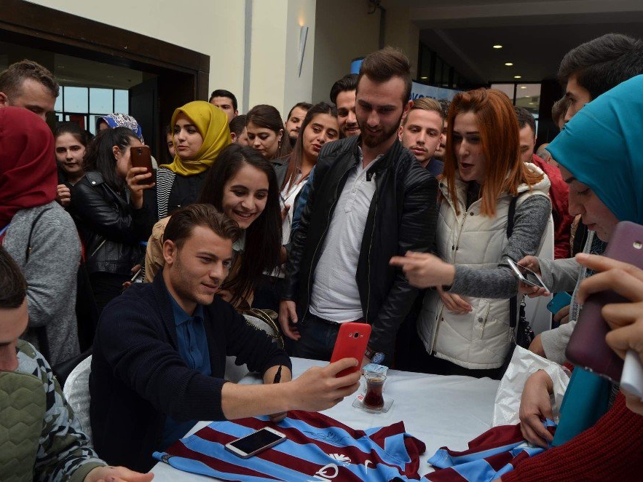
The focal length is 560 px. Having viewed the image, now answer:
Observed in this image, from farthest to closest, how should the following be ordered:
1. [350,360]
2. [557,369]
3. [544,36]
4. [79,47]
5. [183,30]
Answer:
[544,36], [183,30], [79,47], [557,369], [350,360]

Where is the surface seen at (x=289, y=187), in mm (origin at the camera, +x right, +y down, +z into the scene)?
(-181, -301, 3161)

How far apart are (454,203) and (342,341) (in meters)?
1.08

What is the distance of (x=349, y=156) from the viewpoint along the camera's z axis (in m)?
2.41

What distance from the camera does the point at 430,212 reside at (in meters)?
2.20

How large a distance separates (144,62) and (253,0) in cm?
163

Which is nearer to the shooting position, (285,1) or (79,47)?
(79,47)

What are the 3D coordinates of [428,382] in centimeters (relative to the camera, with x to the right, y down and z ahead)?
(38, 50, 201)

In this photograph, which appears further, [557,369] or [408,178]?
[408,178]

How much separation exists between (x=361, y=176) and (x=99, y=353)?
4.11ft

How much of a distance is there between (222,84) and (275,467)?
5.23m

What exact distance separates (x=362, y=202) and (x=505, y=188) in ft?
1.84

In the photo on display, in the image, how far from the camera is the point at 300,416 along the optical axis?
163 cm

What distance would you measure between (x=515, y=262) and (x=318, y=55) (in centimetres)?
639

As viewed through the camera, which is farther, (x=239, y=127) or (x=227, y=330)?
(x=239, y=127)

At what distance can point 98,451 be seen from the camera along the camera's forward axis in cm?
162

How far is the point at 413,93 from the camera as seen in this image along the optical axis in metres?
6.66

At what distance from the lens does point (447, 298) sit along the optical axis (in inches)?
82.5

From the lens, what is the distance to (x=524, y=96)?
16814 mm

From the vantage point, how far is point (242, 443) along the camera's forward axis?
146 cm

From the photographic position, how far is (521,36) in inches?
436

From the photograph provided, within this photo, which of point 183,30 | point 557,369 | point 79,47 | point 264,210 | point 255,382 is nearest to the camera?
point 557,369

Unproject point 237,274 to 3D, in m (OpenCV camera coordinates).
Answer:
(-0.37, 0.15, 2.47)
